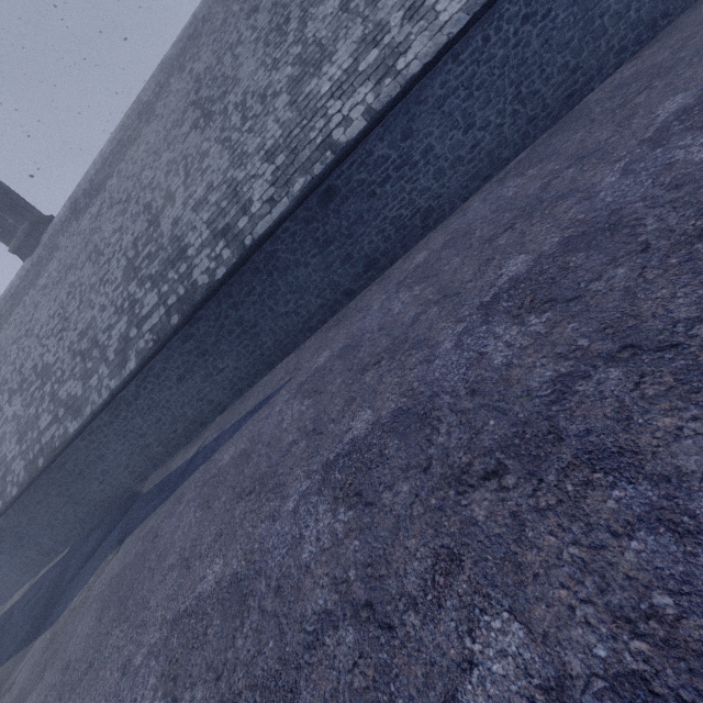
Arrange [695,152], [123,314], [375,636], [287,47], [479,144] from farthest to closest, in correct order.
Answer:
1. [123,314]
2. [287,47]
3. [479,144]
4. [695,152]
5. [375,636]

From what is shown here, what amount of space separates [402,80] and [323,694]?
32.3 feet

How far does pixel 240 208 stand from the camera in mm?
9312

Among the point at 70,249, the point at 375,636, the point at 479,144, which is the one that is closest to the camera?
the point at 375,636

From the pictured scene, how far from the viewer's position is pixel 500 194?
7.52 m

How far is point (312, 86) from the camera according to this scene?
28.5 feet

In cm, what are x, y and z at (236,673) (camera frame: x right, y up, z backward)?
(-125, -350, -382)

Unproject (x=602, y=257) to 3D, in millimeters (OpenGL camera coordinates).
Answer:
(2954, 1105, -4137)

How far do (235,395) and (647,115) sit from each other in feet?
37.4

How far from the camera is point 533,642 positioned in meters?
2.27

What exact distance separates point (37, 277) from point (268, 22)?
13.7 m

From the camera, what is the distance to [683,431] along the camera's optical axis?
2455 millimetres

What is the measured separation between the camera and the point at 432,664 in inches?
102

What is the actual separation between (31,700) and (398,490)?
942 cm

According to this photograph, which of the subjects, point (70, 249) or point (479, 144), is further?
point (70, 249)

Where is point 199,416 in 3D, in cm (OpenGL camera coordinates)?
(-505, -217, -1166)

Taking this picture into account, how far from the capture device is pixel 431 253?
8.09 m

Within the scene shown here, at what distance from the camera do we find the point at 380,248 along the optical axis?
924 centimetres

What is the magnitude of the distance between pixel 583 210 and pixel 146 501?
1320cm

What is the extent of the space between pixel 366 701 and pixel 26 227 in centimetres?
1981

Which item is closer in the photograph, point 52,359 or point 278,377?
point 278,377

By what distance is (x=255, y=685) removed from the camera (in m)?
3.54
